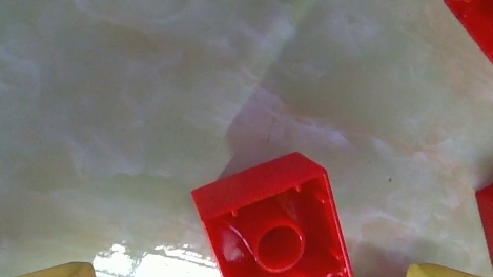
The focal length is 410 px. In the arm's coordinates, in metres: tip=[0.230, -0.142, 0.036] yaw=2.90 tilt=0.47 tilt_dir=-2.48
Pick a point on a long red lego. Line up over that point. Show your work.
Long red lego: at (269, 218)
Where the gripper would land: (244, 251)
Gap right in the image ≈ 0.006 m
Gap up in the image ≈ 0.008 m
Image right, in the arm's axes = (cos(yaw), sin(yaw)) = (cos(2.90), sin(2.90)) = (-0.971, 0.239)
Image up, in the arm's axes = (-sin(yaw), cos(yaw)) = (-0.239, -0.971)
Move = gap right × image right + gap up × image up = 0.006 × (-0.971, 0.239) + 0.008 × (-0.239, -0.971) = (-0.008, -0.006) m
Target = tip + move = (0.230, -0.142) + (-0.008, -0.006) = (0.222, -0.148) m
Distance to move = √((-0.008)² + (-0.006)²) = 0.010 m
Lined up already (within 0.02 m)? 0.010 < 0.02, so yes
